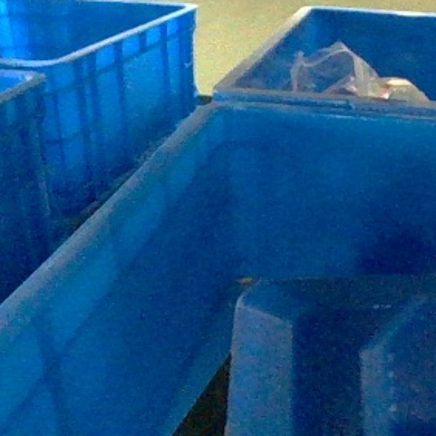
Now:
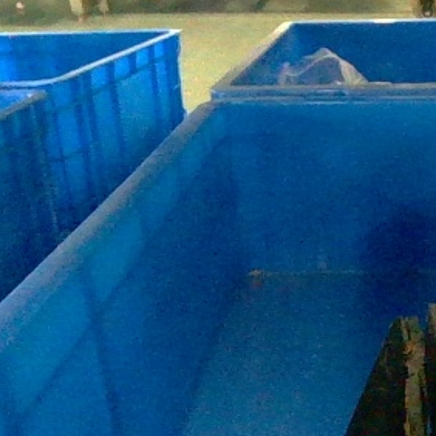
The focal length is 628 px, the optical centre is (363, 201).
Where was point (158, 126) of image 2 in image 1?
[166, 103]
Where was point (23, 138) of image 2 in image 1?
[17, 125]
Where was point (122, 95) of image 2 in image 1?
[130, 74]
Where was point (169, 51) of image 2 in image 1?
[183, 28]
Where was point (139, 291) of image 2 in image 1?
[109, 324]
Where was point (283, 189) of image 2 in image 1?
[280, 199]
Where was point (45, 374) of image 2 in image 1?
out of view
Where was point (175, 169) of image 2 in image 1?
[161, 187]
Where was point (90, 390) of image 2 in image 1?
out of view
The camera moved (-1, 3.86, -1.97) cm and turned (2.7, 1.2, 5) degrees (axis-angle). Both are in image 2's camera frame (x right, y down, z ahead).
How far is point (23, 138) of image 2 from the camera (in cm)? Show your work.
In image 1: (17, 125)
Lens distortion: small
Corrected for the turn = (17, 125) rotated by (-2.7, -1.2, -5) degrees = (-3, 185)
Parallax in y = 185 − 138 = 47 px
Pixels from centre = 185 − 201 = -16 px
Depth = (focal length × move down − pixels from centre × move ahead) / parallax = (628 × 3.86 − (-16) × (-1.97)) / 47 = (2424.08 − 31.52) / 47 = 2392.56 / 47 = 50.9 cm
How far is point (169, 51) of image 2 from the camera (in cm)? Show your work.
In image 1: (183, 28)
Lens distortion: small
Corrected for the turn = (183, 28) rotated by (-2.7, -1.2, -5) degrees = (158, 75)
Parallax in y = 75 − 51 = 24 px
Pixels from centre = 75 − 201 = -126 px
Depth = (focal length × move down − pixels from centre × move ahead) / parallax = (628 × 3.86 − (-126) × (-1.97)) / 24 = (2424.08 − 248.22) / 24 = 2175.86 / 24 = 90.7 cm
